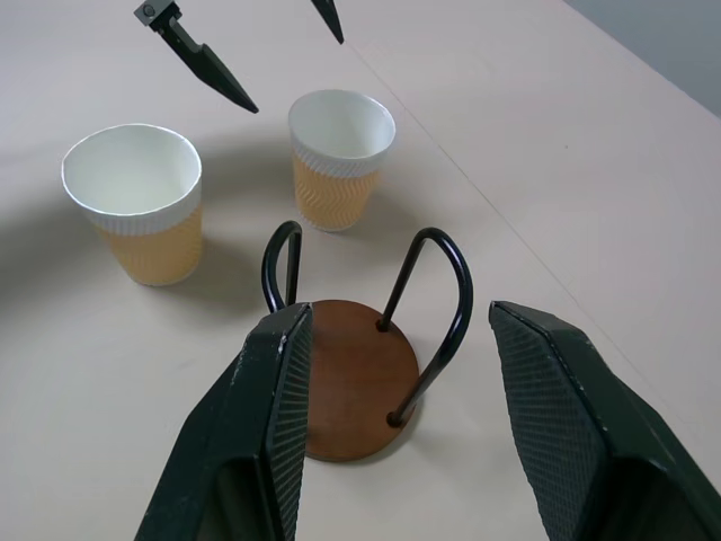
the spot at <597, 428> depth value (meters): 0.062
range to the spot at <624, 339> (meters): 0.341
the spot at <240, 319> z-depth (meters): 0.296
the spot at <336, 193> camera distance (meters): 0.310
